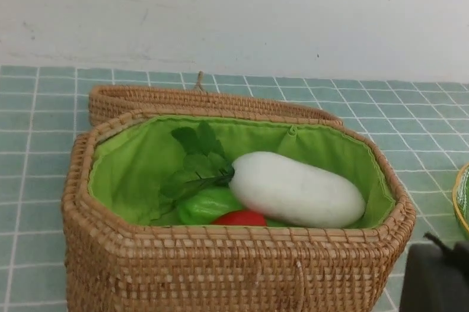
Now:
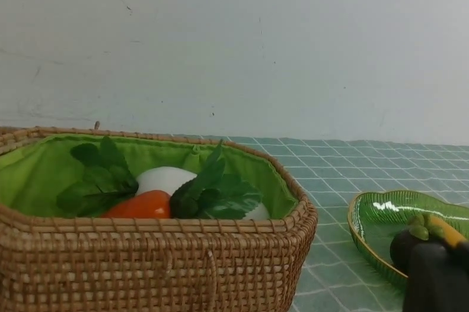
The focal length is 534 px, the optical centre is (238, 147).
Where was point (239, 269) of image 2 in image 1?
[327, 276]
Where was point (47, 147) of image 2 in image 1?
[150, 128]
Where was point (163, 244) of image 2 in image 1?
[253, 253]
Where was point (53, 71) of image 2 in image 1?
[159, 17]
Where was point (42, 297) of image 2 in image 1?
[143, 294]
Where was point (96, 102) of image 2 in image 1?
[200, 47]
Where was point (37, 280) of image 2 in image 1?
[139, 281]
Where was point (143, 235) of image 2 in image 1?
[234, 243]
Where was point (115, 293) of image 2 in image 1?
[209, 292]
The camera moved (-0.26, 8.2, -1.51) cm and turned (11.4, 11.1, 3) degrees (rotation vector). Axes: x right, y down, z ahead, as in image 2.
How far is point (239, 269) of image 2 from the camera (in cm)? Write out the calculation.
In image 1: (327, 276)
Lens distortion: small
Corrected for the turn = (327, 276) rotated by (-11.4, -11.1, -3) degrees = (235, 391)
Disparity in y = 391 - 269 = 122 px
Pixels from centre = 391 - 147 = 244 px
Depth = (focal length × move down - pixels from centre × move ahead) / disparity = (534 × 8.2 - 244 × (-1.51)) / 122 = (4378.8 - (-368.44)) / 122 = 4747.24 / 122 = 38.9 cm
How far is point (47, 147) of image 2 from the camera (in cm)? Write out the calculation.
In image 1: (150, 128)
Lens distortion: small
Corrected for the turn = (150, 128) rotated by (-11.4, -11.1, -3) degrees = (38, 245)
Disparity in y = 245 - 147 = 98 px
Pixels from centre = 245 - 147 = 98 px
Depth = (focal length × move down - pixels from centre × move ahead) / disparity = (534 × 8.2 - 98 × (-1.51)) / 98 = (4378.8 - (-147.98)) / 98 = 4526.78 / 98 = 46.2 cm
